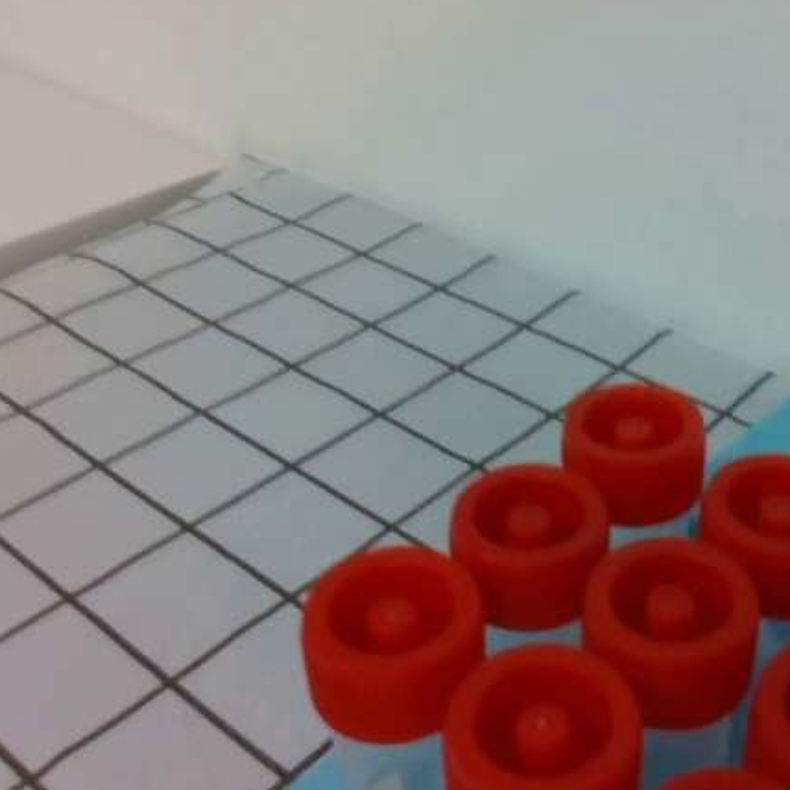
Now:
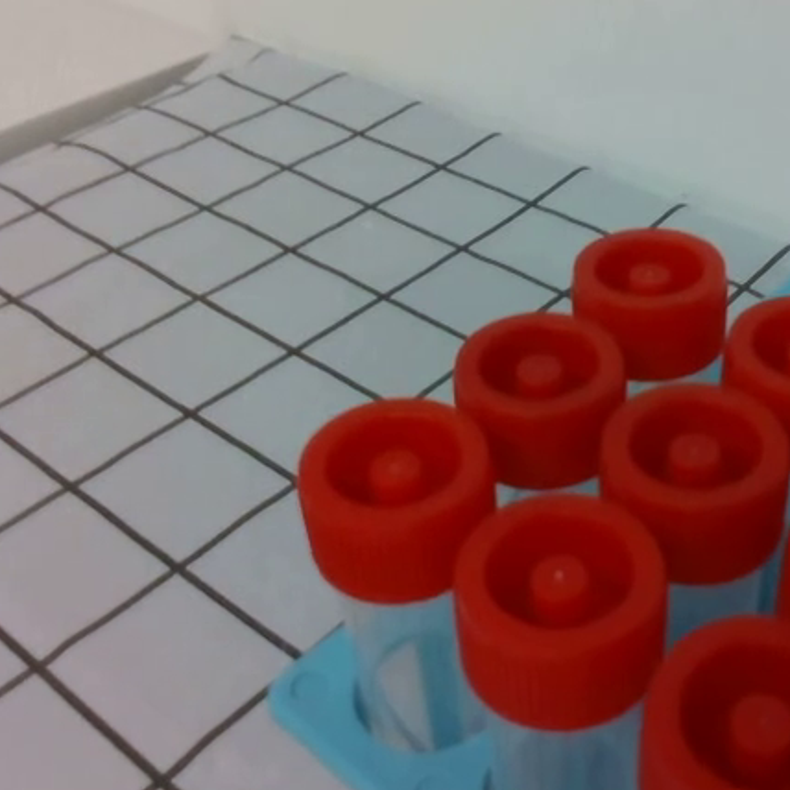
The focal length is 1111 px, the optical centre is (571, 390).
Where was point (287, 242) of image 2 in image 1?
[289, 359]
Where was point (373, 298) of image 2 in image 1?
[370, 415]
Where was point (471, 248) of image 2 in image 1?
[466, 368]
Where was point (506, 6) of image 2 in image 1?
[506, 141]
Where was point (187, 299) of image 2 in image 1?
[190, 413]
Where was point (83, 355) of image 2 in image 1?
[87, 466]
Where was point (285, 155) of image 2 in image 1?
[290, 274]
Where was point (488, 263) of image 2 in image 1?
[481, 383]
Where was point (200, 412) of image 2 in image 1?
[197, 526]
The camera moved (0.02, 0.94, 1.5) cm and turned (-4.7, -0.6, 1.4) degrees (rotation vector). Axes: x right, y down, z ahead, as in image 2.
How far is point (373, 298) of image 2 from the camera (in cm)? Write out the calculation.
Match in image 1: (370, 415)
Lens distortion: small
Corrected for the turn = (370, 415) rotated by (4.7, 0.6, -1.4) degrees = (381, 329)
Parallax in y = 329 − 298 = 31 px
Pixels from centre = 329 − 390 = -61 px
Depth = (focal length × move down − pixels from centre × move ahead) / parallax = (1111 × 0.94 − (-61) × 1.5) / 31 = (1044.34 − (-91.5)) / 31 = 1135.84 / 31 = 36.6 cm
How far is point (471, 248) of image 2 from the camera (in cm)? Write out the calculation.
Match in image 1: (466, 368)
Lens distortion: small
Corrected for the turn = (466, 368) rotated by (4.7, 0.6, -1.4) degrees = (476, 279)
Parallax in y = 279 − 248 = 31 px
Pixels from centre = 279 − 390 = -111 px
Depth = (focal length × move down − pixels from centre × move ahead) / parallax = (1111 × 0.94 − (-111) × 1.5) / 31 = (1044.34 − (-166.5)) / 31 = 1210.84 / 31 = 39.1 cm
